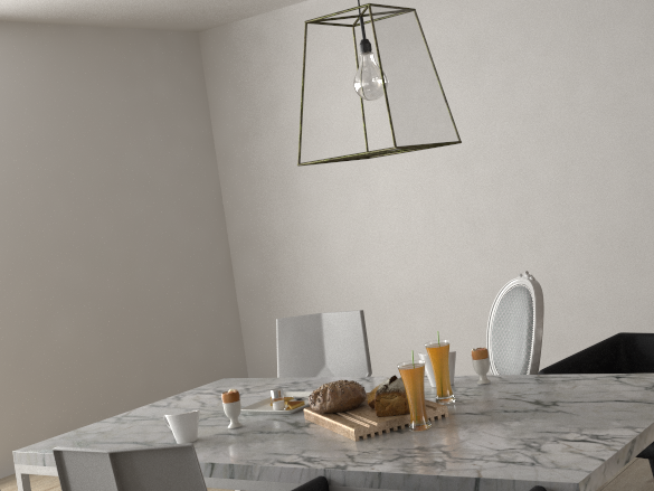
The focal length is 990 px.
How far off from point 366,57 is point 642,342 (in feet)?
4.54

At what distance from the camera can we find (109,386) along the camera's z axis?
582 cm

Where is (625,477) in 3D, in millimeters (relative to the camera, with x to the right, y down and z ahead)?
(1097, 849, 3635)

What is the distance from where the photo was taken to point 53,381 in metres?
5.54

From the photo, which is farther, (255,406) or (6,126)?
(6,126)

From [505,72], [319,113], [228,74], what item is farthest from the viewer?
[228,74]

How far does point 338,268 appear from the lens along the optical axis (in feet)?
20.0

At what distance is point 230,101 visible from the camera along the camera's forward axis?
648 cm

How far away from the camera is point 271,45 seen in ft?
20.4

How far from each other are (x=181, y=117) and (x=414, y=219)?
68.2 inches

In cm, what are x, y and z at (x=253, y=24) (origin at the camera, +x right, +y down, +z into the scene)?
(-47, -141, 628)

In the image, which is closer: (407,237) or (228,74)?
(407,237)

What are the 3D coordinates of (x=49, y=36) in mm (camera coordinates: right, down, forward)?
(-1569, -1188, 5677)

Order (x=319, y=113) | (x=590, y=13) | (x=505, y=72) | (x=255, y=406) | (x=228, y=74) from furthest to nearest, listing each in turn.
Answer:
(x=228, y=74)
(x=319, y=113)
(x=505, y=72)
(x=590, y=13)
(x=255, y=406)

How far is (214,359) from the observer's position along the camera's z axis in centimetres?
647

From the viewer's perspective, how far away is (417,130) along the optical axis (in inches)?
94.8

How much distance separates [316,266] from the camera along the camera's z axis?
621cm

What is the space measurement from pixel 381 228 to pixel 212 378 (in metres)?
1.52

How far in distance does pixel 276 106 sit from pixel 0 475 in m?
2.63

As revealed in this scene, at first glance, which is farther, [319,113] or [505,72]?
[319,113]

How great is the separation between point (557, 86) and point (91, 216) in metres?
2.74

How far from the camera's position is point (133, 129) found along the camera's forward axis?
6097 mm

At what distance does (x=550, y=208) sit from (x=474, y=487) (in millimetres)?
3357
